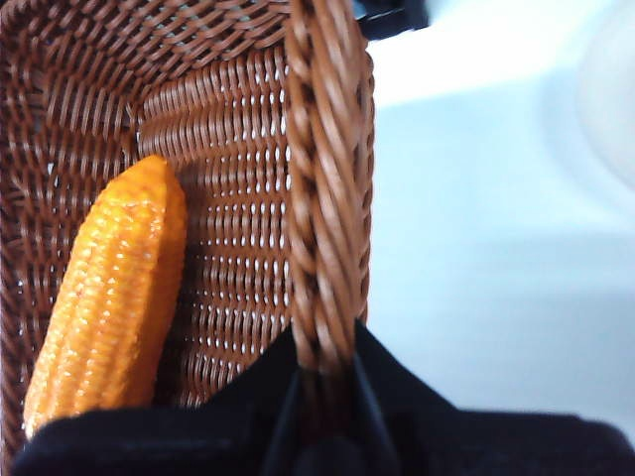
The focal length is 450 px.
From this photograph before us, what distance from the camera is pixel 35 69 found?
0.722ft

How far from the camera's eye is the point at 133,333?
0.627 ft

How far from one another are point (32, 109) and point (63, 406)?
0.14 meters

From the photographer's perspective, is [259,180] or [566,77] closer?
[259,180]

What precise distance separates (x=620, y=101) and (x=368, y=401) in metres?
0.29

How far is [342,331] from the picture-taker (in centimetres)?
10.0

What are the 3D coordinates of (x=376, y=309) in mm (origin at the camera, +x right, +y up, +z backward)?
(37, -53, -325)

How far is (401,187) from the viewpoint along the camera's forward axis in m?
0.36

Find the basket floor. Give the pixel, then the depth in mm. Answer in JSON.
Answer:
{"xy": [230, 263], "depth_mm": 201}

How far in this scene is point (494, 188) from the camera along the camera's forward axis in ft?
1.04

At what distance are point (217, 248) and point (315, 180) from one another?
0.385ft

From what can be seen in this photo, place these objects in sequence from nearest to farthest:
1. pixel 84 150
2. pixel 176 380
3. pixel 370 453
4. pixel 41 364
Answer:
1. pixel 370 453
2. pixel 41 364
3. pixel 176 380
4. pixel 84 150

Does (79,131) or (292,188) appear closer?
(292,188)

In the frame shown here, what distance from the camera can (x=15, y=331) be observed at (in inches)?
8.61

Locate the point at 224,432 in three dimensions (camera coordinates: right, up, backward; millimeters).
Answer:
(-12, -24, -55)

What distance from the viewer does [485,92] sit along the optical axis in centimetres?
35.4

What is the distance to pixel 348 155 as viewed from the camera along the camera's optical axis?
0.328 feet

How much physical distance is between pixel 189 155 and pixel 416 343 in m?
0.19
